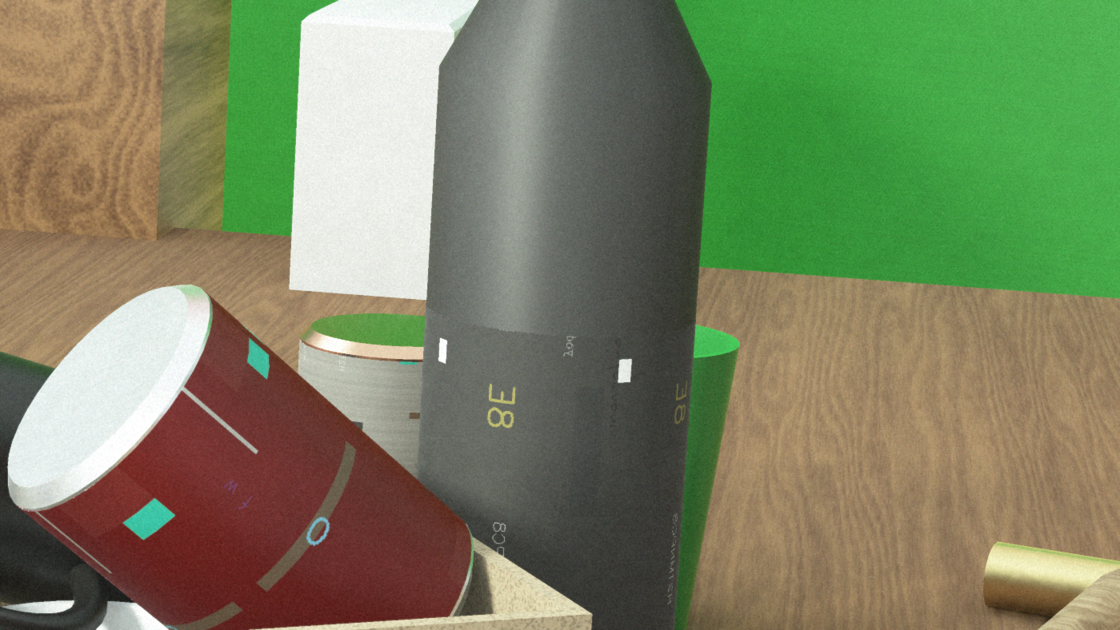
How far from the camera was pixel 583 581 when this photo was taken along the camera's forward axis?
103.0 cm

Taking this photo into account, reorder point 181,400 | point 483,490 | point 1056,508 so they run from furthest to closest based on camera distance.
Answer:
point 1056,508
point 483,490
point 181,400

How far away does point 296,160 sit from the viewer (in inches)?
75.63

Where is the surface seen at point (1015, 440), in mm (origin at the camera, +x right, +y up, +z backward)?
(230, -63, -1640)

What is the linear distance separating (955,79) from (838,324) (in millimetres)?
1297

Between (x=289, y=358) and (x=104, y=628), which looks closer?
(x=104, y=628)

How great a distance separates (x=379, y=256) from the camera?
75.85 inches

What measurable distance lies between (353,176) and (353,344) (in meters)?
0.711

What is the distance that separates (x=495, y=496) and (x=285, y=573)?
7.72 inches

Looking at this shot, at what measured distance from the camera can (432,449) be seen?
3.426 feet

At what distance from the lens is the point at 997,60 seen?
10.401ft

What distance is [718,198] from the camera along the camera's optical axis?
129.52 inches

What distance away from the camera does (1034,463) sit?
5.214 feet

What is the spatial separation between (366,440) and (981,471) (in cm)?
74.5

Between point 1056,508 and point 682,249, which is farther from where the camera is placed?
point 1056,508

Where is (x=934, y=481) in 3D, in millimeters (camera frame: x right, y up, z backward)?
(178, -79, -1537)

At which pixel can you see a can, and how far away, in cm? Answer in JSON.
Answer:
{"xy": [227, 481], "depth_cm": 82.6}

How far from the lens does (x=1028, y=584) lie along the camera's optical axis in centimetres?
130.0
